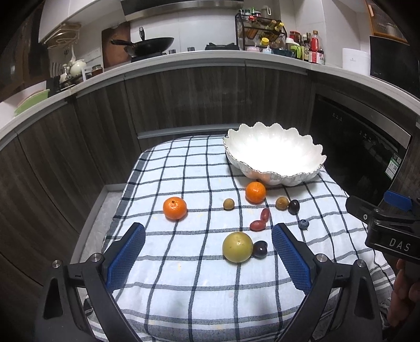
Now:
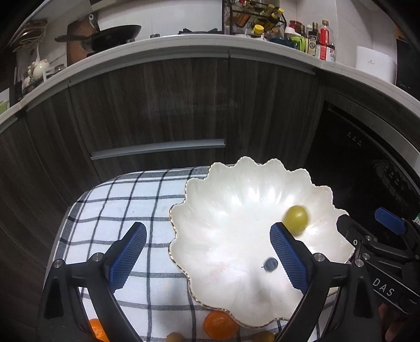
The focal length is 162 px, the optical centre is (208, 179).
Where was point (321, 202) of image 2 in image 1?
[306, 144]
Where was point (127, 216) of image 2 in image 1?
[188, 155]
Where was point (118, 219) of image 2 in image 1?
[182, 157]
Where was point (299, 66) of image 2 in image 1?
[295, 70]
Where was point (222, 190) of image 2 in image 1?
[247, 140]
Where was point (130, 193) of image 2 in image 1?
[187, 145]
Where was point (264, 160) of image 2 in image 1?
hidden
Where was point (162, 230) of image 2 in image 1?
[213, 159]
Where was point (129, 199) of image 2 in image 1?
[188, 148]
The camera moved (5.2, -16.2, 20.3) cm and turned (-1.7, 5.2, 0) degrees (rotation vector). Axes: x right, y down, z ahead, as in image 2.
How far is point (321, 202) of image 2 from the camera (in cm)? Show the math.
Same point in image 1: (306, 144)
Lens distortion: too large to triangulate
Depth ~ 24.2 cm
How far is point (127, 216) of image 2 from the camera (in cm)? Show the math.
Same point in image 1: (188, 155)
Lens distortion: too large to triangulate
Depth ~ 28.2 cm
